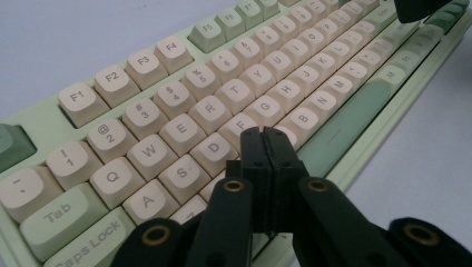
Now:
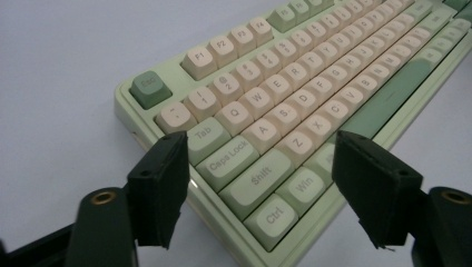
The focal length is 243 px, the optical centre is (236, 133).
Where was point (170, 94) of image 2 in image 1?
[34, 150]
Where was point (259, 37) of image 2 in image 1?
[170, 62]
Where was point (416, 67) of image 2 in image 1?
[373, 91]
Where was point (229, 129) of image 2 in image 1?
[105, 200]
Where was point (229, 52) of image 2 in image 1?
[122, 87]
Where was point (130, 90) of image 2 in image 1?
out of view
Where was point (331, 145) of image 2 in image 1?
hidden
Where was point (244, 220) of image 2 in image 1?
out of view
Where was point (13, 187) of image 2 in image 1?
out of view
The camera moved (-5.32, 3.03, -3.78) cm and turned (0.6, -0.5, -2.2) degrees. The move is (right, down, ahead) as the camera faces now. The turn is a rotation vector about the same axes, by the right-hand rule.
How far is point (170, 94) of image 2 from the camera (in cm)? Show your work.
Same point in image 1: (34, 150)
Lens distortion: small
Corrected for the turn = (34, 150) rotated by (-0.6, 0.5, 2.2) degrees = (37, 145)
Parallax in x = 37 − 170 = -133 px
Pixels from centre = 37 − 236 = -199 px
Depth = (focal length × move right − pixels from centre × move ahead) / parallax = (243 × (-5.32) − (-199) × (-3.78)) / (-133) = (-1292.76 − 752.22) / (-133) = -2044.98 / (-133) = 15.4 cm
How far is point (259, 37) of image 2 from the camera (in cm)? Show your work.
Same point in image 1: (170, 62)
Lens distortion: small
Corrected for the turn = (170, 62) rotated by (-0.6, 0.5, 2.2) degrees = (175, 62)
Parallax in x = 175 − 259 = -84 px
Pixels from centre = 175 − 236 = -61 px
Depth = (focal length × move right − pixels from centre × move ahead) / parallax = (243 × (-5.32) − (-61) × (-3.78)) / (-84) = (-1292.76 − 230.58) / (-84) = -1523.34 / (-84) = 18.1 cm
